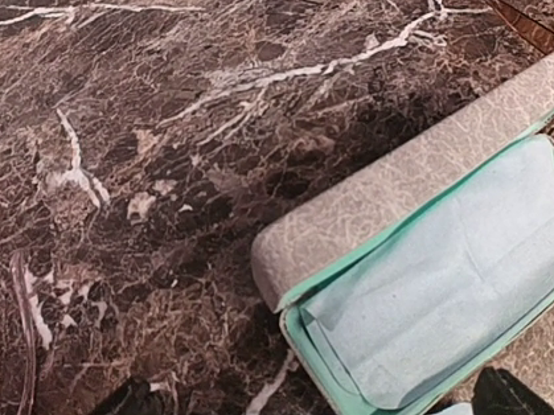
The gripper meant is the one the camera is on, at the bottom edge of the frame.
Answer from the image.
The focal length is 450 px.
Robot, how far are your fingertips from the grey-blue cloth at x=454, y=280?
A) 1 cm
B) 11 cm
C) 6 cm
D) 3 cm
B) 11 cm

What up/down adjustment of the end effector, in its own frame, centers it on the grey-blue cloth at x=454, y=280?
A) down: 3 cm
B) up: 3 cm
A) down: 3 cm

